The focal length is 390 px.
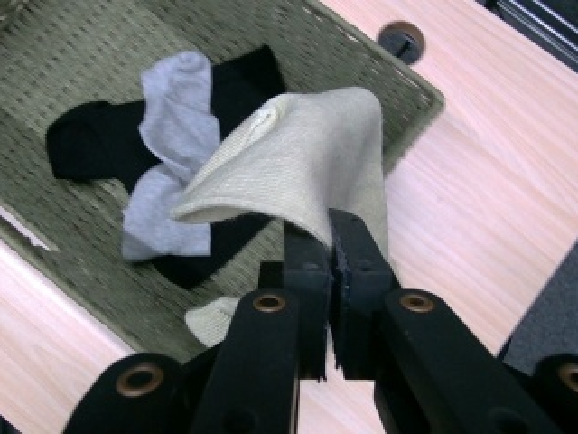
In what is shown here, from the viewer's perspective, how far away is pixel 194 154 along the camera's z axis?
1.144ft

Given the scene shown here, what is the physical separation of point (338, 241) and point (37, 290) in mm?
375

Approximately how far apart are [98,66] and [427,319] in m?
0.415

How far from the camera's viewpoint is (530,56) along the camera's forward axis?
394 mm

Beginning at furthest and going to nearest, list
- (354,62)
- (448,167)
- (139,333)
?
(448,167)
(354,62)
(139,333)

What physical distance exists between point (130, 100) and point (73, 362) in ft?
0.833

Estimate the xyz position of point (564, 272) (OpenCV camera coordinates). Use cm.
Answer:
(69.3, 13.9, 98.8)

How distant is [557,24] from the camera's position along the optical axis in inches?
42.93

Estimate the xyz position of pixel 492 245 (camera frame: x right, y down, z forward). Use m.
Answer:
(0.194, 0.027, 0.375)

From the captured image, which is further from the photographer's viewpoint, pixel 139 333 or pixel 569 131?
pixel 569 131

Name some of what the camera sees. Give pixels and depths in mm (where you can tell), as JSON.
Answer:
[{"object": "basket", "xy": [38, 82], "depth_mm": 381}, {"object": "beige sock", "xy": [300, 158]}]

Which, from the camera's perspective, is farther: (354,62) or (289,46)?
(289,46)

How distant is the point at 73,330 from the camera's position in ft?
1.192

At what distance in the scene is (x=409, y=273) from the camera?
0.371 meters

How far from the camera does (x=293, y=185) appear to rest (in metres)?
0.098

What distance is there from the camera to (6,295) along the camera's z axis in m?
0.366

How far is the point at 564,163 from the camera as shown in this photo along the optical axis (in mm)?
384

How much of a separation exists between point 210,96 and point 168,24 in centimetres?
9.2
